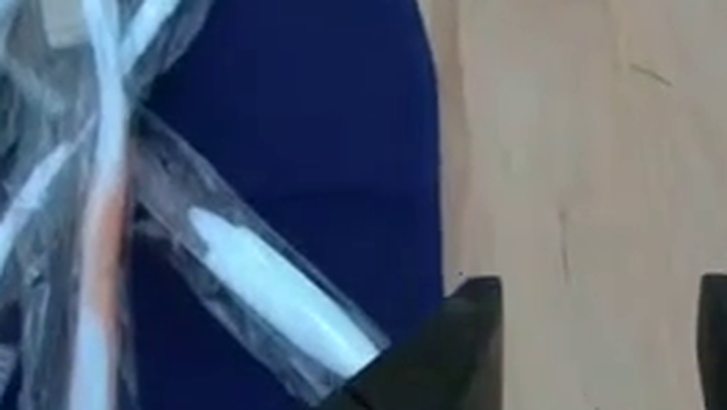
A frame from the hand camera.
Of the point at (329,78) and the point at (519,337), the one farther from the camera is the point at (329,78).
Judging by eye, the point at (651,114) is 24.3 cm from the camera.
In camera coordinates, the point at (681,273) has a depth of 22.0 cm.
The range from the camera to the point at (139,309) is 22.2 cm.
